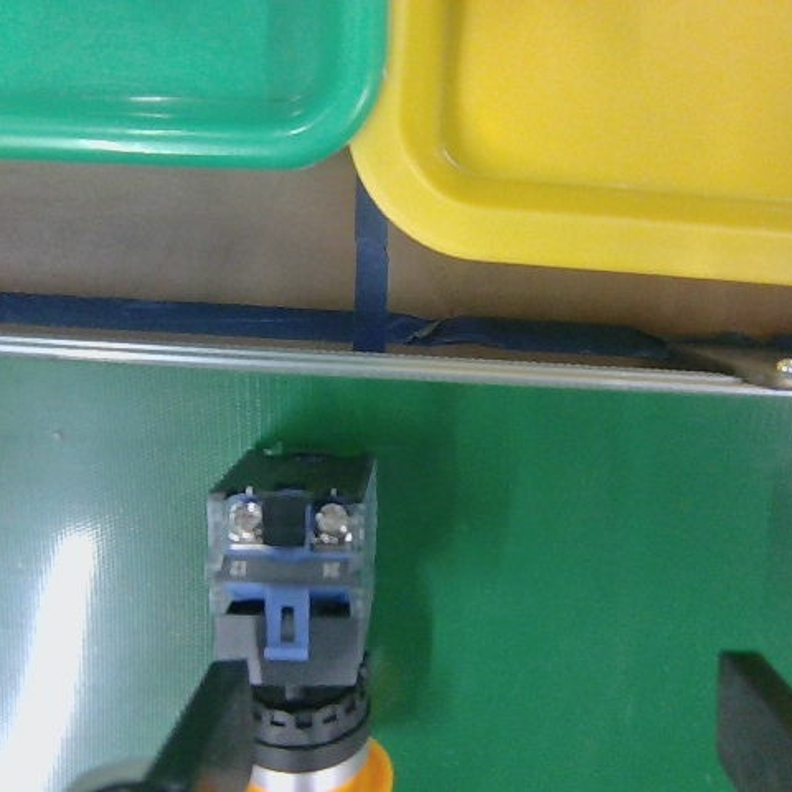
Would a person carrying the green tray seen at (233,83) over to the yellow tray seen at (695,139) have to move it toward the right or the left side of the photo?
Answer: right
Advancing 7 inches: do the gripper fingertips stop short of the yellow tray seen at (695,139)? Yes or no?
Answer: no
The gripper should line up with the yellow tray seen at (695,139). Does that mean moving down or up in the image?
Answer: up
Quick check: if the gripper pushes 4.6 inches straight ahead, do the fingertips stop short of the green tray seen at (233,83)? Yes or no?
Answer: no
